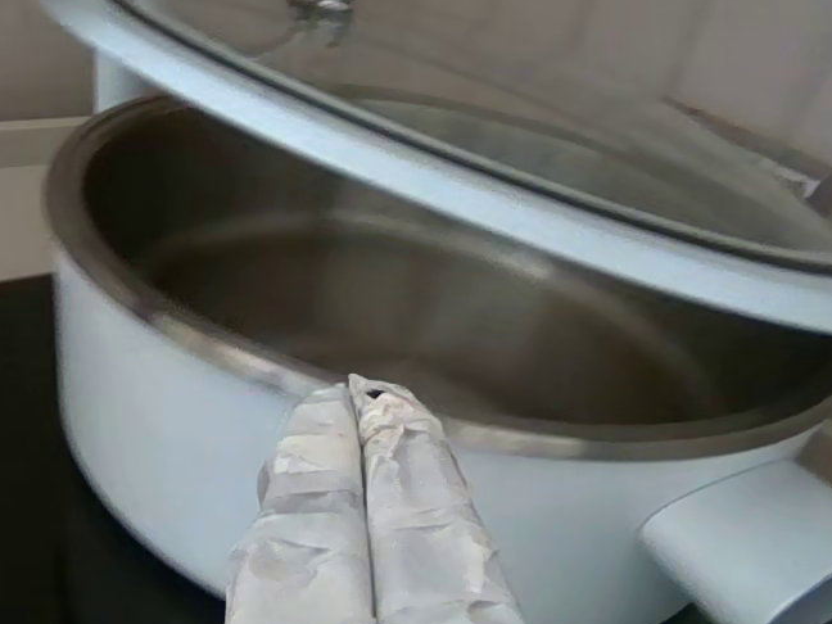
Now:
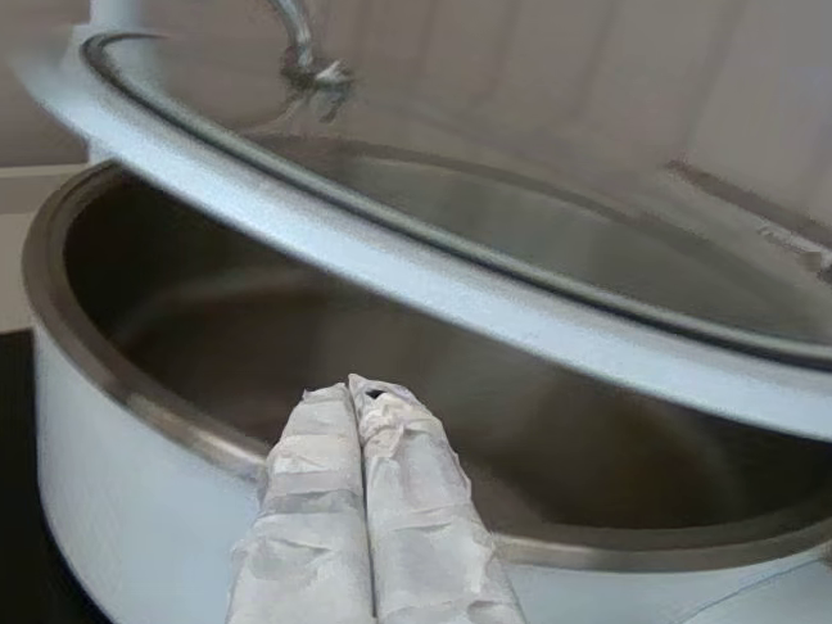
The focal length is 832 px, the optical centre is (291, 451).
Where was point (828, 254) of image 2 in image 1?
[811, 183]
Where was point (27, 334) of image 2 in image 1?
[48, 278]
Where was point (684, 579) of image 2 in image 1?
[662, 472]
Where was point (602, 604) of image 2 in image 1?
[588, 496]
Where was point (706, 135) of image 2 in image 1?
[697, 72]
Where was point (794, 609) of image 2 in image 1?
[763, 499]
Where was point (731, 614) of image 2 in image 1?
[705, 505]
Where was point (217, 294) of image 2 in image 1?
[225, 236]
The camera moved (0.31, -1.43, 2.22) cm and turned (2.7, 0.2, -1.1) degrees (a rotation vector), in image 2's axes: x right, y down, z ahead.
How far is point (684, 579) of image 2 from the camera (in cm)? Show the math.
Match in image 1: (662, 472)
Lens distortion: small
Corrected for the turn = (662, 472) rotated by (-2.7, -0.2, 1.1) degrees = (659, 518)
Disparity in y = 518 − 579 = -61 px
Pixels from centre = 518 − 451 = 67 px
Depth = (focal length × move down − pixels from centre × move ahead) ÷ disparity = (832 × (-1.43) − 67 × 2.22) ÷ (-61) = (-1189.76 − 148.74) ÷ (-61) = -1338.5 ÷ (-61) = 21.9 cm
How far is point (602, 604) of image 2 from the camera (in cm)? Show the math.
Match in image 1: (588, 496)
Lens distortion: small
Corrected for the turn = (588, 496) rotated by (-2.7, -0.2, 1.1) degrees = (585, 541)
Disparity in y = 541 − 604 = -63 px
Pixels from centre = 541 − 451 = 90 px
Depth = (focal length × move down − pixels from centre × move ahead) ÷ disparity = (832 × (-1.43) − 90 × 2.22) ÷ (-63) = (-1189.76 − 199.8) ÷ (-63) = -1389.56 ÷ (-63) = 22.1 cm
